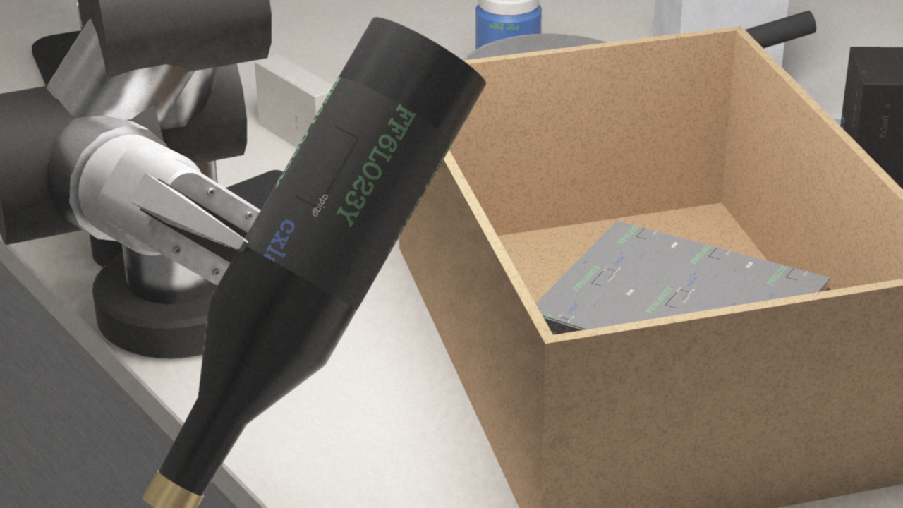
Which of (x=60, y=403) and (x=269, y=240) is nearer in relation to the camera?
(x=269, y=240)

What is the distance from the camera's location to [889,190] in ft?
4.016

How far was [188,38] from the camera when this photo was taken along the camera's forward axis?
3.700ft

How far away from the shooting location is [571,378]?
3.552ft

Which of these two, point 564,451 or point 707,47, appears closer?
point 564,451

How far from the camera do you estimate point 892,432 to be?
1.181 meters

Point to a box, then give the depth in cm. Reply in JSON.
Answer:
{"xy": [288, 97], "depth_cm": 161.4}

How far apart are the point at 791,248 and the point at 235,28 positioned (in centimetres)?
51.6

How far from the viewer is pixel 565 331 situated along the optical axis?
124.6cm

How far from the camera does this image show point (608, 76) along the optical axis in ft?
4.720

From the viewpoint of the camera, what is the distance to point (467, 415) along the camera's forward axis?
1.282 meters

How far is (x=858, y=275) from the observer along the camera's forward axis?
4.238 feet

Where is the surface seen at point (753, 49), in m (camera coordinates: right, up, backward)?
(0.248, 0.168, -1.418)

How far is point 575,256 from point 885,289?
0.391 metres

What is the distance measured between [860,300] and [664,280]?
0.184 meters

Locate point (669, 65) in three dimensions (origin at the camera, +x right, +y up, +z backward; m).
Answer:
(0.183, 0.158, -1.449)

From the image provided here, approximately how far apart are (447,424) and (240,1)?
0.351 m

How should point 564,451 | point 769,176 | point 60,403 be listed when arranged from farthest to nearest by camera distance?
point 60,403 > point 769,176 > point 564,451
